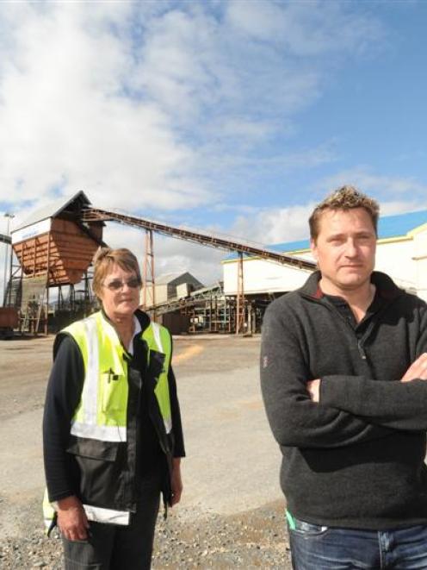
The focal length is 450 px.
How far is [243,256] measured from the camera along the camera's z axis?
1522 inches

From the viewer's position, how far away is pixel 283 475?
1688 millimetres

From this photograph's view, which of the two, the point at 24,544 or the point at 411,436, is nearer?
the point at 411,436

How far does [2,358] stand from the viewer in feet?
57.5

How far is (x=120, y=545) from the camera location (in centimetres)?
208

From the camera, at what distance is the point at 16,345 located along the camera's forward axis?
2478cm

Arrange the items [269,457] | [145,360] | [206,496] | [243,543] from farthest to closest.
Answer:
[269,457] > [206,496] > [243,543] > [145,360]

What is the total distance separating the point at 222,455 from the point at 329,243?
13.9 feet

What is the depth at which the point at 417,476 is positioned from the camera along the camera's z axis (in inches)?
62.8

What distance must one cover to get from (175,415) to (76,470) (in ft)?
2.03

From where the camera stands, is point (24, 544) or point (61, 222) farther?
point (61, 222)

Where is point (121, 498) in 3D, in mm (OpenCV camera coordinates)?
(-401, 934, 1971)

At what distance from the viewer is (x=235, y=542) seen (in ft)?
11.1

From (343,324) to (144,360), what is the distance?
1006 mm

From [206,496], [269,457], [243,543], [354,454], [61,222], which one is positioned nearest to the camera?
[354,454]

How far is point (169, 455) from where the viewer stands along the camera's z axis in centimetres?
220

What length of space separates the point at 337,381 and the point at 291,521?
0.55 m

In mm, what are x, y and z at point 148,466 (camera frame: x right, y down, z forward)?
(-310, 866, 2148)

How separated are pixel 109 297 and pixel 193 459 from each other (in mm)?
3642

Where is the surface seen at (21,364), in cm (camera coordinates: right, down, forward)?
(-655, 271, 1540)

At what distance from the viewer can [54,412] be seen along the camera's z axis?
1.98m

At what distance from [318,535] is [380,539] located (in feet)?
0.69

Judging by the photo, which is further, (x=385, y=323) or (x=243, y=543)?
(x=243, y=543)
